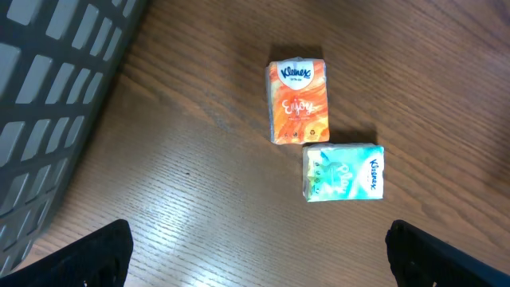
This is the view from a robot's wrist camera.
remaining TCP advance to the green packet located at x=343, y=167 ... 133 mm
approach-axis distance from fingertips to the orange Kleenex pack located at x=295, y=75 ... 162 mm
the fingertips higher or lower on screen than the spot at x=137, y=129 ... lower
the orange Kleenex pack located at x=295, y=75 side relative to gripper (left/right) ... right
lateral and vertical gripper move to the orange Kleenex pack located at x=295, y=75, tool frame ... right 34 mm, up 26 mm
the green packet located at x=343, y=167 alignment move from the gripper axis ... right 79 mm, down 51 mm
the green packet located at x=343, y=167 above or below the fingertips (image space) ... above
